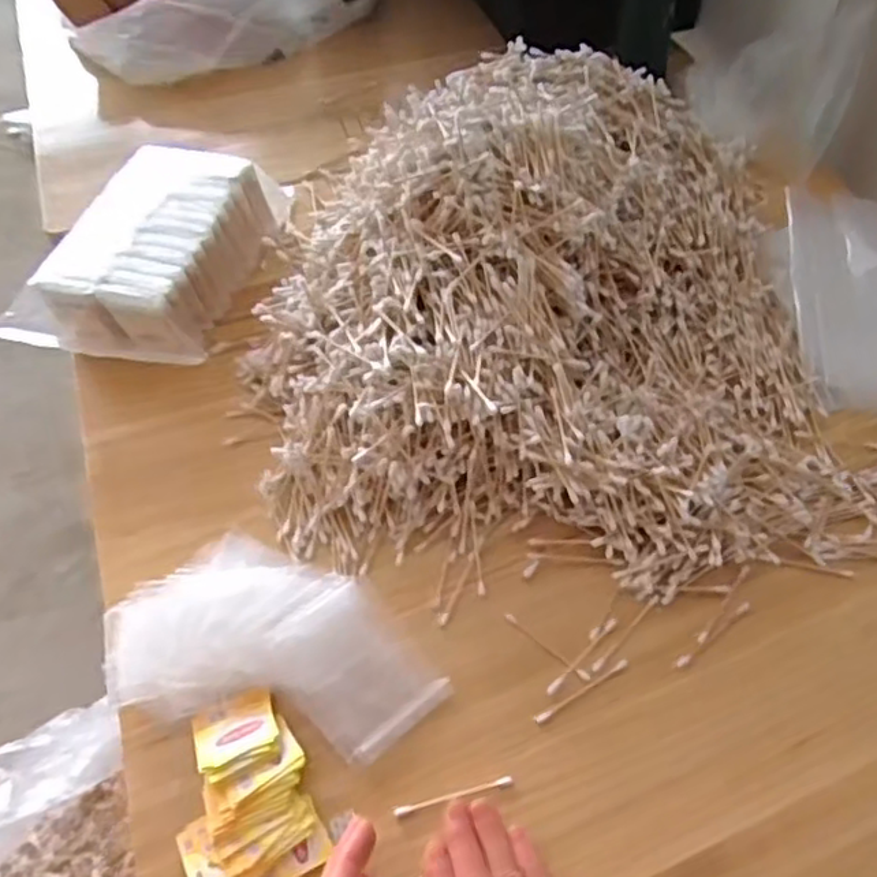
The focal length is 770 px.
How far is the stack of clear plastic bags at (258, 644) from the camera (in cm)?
48.6
